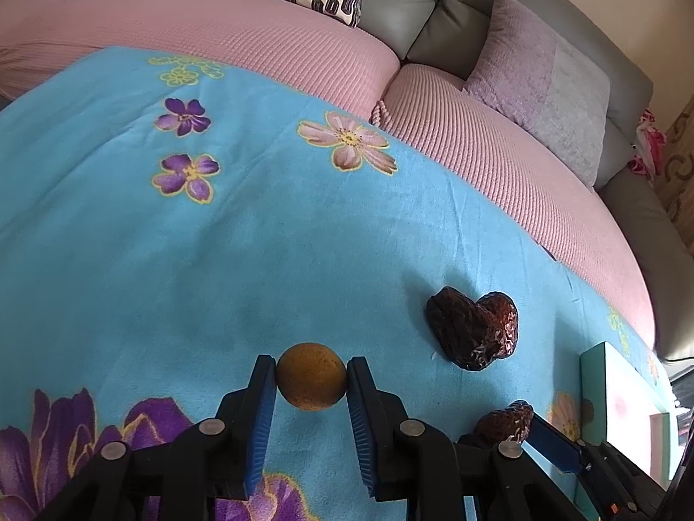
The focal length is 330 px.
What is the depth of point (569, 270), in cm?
30.5
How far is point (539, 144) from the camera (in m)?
0.517
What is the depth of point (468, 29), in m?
0.566
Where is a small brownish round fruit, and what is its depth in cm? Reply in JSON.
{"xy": [312, 373], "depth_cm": 10.7}
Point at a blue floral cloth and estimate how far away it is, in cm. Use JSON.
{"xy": [154, 221], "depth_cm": 16.0}
